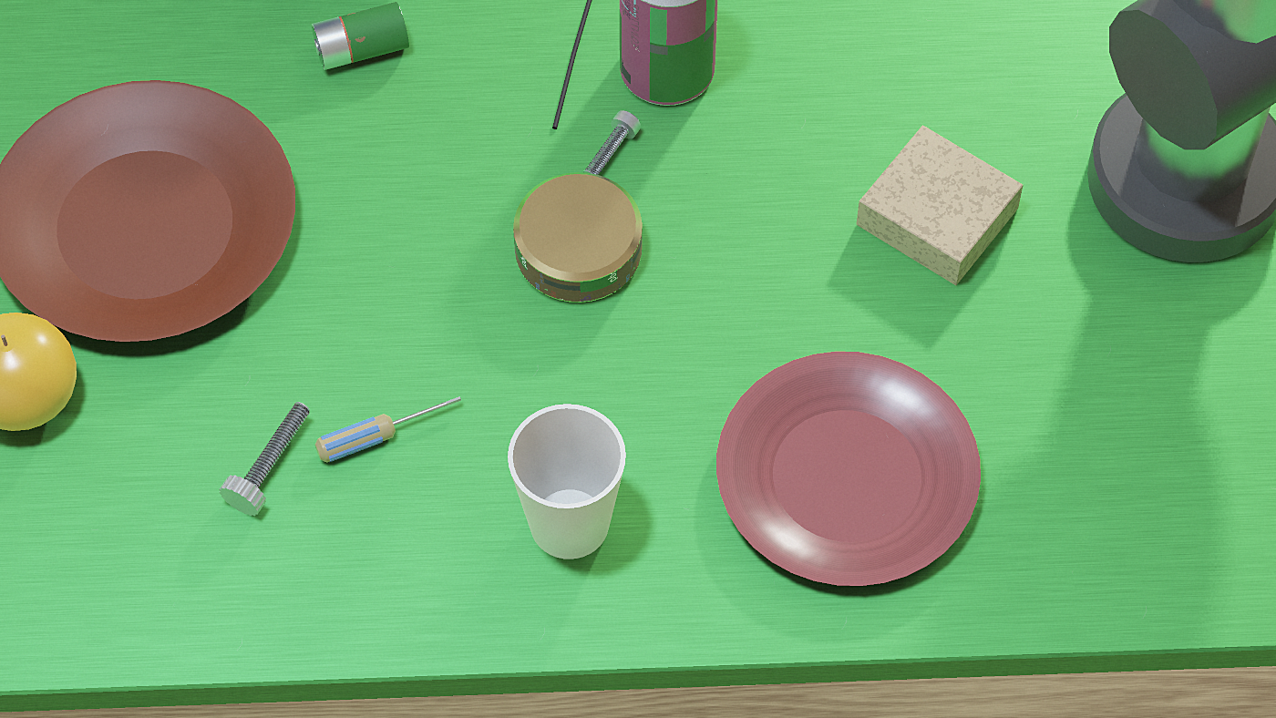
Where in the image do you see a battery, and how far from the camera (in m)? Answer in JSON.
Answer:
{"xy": [360, 35], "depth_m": 2.023}

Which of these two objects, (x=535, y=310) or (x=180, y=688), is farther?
(x=535, y=310)

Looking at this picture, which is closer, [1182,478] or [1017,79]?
[1182,478]

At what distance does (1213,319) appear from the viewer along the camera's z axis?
6.388 ft

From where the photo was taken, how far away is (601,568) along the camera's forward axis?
6.090 feet

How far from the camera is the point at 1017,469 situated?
1.89 m

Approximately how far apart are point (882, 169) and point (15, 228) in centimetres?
58.4

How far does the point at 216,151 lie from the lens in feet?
6.56

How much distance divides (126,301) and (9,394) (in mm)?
126

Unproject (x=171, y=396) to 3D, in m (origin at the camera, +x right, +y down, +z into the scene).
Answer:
(-0.303, 0.025, 1.917)

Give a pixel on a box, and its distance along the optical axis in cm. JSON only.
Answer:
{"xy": [939, 204], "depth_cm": 195.5}

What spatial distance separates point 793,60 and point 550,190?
214 millimetres

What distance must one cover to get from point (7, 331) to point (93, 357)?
0.08 m

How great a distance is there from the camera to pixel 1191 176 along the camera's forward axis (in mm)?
1925

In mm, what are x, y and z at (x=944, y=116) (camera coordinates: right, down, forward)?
(211, -167, 2027)

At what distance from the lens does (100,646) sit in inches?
72.01

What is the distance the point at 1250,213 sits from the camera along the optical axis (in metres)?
1.95

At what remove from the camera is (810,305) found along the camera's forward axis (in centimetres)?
195.2
